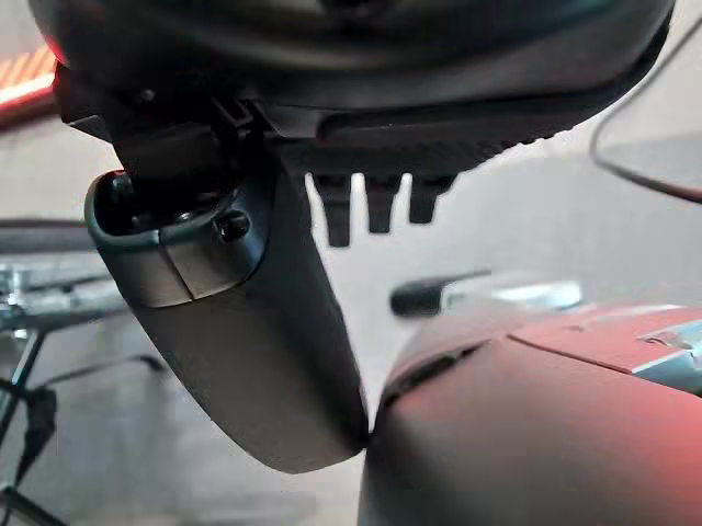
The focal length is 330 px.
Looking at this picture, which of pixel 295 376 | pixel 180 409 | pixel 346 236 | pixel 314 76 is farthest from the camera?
pixel 180 409

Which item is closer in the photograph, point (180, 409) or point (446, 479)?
point (446, 479)

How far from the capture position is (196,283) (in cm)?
5.7

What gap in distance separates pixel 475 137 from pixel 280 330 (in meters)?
0.052

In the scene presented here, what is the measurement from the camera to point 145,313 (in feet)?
0.202

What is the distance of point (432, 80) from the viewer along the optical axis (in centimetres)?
4.7

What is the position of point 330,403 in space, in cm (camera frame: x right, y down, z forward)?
(-0.4, 3.1, 7.8)

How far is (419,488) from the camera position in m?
0.083

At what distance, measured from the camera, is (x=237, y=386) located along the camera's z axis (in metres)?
0.071

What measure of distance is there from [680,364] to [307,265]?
9.3 cm

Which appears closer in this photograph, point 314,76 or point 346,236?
point 314,76

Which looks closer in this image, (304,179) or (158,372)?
(304,179)

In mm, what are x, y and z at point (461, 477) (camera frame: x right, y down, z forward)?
(28, 51, 81)

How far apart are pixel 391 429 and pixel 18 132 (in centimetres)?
112.8

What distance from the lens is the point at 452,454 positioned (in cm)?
8.7

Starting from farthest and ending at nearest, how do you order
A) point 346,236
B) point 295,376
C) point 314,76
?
point 346,236 → point 295,376 → point 314,76

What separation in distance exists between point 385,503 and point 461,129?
9.0 cm

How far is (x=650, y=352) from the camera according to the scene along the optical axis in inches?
3.41

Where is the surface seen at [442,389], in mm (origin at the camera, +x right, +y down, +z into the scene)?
(32, 40, 112)

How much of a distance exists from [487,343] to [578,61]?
0.078m

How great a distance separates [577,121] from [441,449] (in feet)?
0.269

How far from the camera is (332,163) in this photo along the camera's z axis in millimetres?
75

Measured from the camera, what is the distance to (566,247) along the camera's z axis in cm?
55.0
